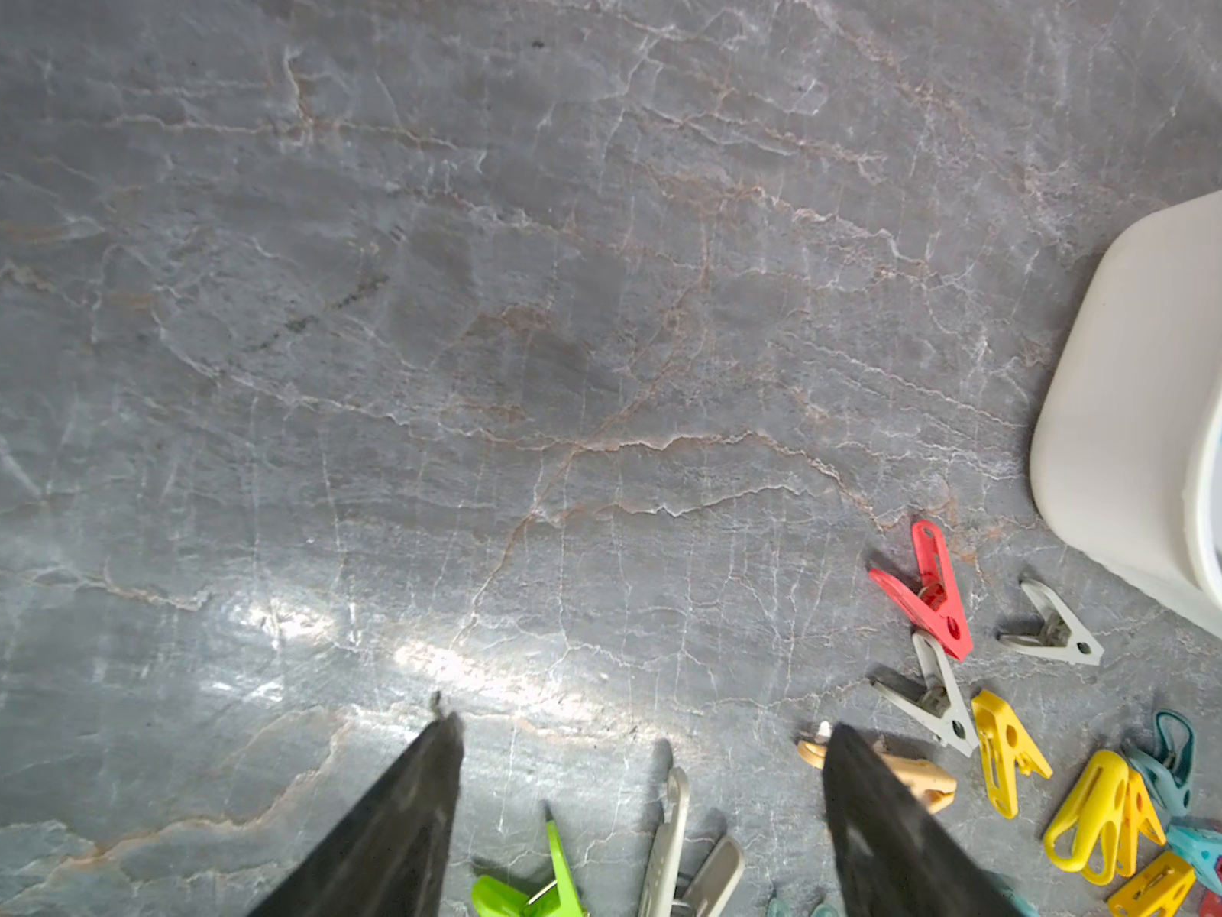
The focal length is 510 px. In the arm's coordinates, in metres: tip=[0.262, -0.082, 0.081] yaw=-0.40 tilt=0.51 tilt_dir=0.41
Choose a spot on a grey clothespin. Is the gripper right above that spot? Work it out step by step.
Grey clothespin: at (671, 842)
Where the gripper would land: (556, 603)
Gap right in the picture ≈ 0.034 m
Gap up in the picture ≈ -0.079 m
Picture right, in the arm's axes = (cos(yaw), sin(yaw)) = (cos(-0.40), sin(-0.40)) = (0.921, -0.389)
Picture up, in the arm's axes = (-sin(yaw), cos(yaw)) = (0.389, 0.921)
Move = gap right * picture right + gap up * picture up = 0.034 * (0.921, -0.389) + (-0.079) * (0.389, 0.921) = (0.001, -0.086) m
New position = tip + move = (0.262, -0.082) + (0.001, -0.086) = (0.263, -0.168) m
Length of the move = sqrt(0.001^2 + (-0.086)^2) = 0.086 m
Lined up (within 0.02 m)? 0.086 >= 0.02, so no
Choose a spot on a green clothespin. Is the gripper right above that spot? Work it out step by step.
Green clothespin: at (562, 886)
Where the gripper would land: (556, 603)
Gap right in the picture ≈ -0.001 m
Gap up in the picture ≈ -0.087 m
Picture right, in the arm's axes = (cos(yaw), sin(yaw)) = (cos(-0.40), sin(-0.40)) = (0.921, -0.389)
Picture up, in the arm's axes = (-sin(yaw), cos(yaw)) = (0.389, 0.921)
Move = gap right * picture right + gap up * picture up = -0.001 * (0.921, -0.389) + (-0.087) * (0.389, 0.921) = (-0.035, -0.080) m
New position = tip + move = (0.262, -0.082) + (-0.035, -0.080) = (0.227, -0.162) m
Length of the move = sqrt((-0.035)^2 + (-0.080)^2) = 0.087 m
Lined up (within 0.02 m)? 0.087 >= 0.02, so no
